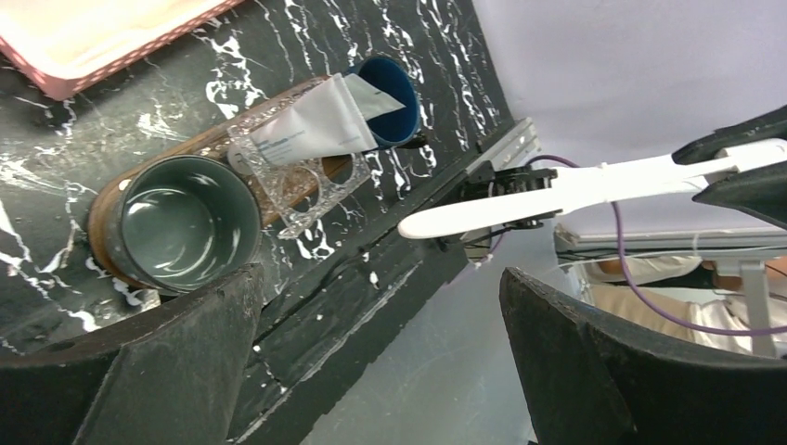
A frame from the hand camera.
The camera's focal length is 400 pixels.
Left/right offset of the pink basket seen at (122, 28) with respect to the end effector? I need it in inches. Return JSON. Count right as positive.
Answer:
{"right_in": -8.7}
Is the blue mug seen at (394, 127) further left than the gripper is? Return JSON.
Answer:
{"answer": false}
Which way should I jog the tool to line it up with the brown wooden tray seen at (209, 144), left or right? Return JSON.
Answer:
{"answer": "left"}
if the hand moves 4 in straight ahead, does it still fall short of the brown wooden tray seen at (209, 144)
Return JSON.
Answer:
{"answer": true}
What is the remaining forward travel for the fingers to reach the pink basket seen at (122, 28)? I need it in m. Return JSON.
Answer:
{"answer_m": 0.259}
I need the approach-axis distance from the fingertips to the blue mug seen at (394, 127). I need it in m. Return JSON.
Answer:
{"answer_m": 0.276}
